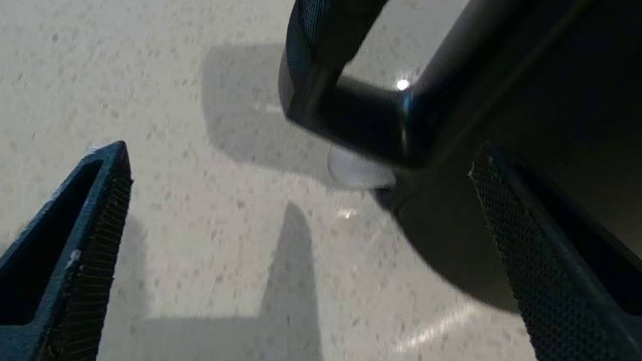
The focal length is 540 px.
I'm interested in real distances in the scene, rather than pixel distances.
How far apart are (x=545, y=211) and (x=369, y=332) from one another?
13.6cm

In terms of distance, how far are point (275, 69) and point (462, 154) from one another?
11.9 centimetres

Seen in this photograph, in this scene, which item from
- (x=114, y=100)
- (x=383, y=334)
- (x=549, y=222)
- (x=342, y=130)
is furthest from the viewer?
(x=114, y=100)

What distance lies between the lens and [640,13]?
0.124 metres

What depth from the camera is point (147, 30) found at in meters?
0.271

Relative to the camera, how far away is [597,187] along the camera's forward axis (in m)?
0.163

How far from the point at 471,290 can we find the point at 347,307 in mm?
53

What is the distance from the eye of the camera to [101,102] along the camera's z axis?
9.81 inches

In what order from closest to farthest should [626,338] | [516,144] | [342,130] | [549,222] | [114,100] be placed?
[626,338] → [549,222] → [516,144] → [342,130] → [114,100]

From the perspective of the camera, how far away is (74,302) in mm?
79

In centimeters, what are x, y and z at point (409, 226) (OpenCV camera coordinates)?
(3.8, 2.0, 24.3)

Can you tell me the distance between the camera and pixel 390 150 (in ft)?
0.668

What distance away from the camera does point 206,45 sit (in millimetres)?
274

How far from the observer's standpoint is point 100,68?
0.257 meters

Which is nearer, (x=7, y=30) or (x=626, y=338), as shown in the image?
(x=626, y=338)

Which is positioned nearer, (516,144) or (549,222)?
(549,222)

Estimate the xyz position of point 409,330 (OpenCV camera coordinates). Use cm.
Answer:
(3.6, 6.2, 23.1)

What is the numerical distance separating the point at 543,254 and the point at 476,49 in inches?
3.33

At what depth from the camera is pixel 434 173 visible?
208 millimetres

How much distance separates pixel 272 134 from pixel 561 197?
6.53 inches

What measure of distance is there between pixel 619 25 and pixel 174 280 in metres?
0.175

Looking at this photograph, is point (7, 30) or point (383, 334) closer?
point (383, 334)

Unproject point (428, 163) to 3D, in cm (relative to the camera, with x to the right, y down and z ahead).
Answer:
(3.9, -0.7, 20.5)
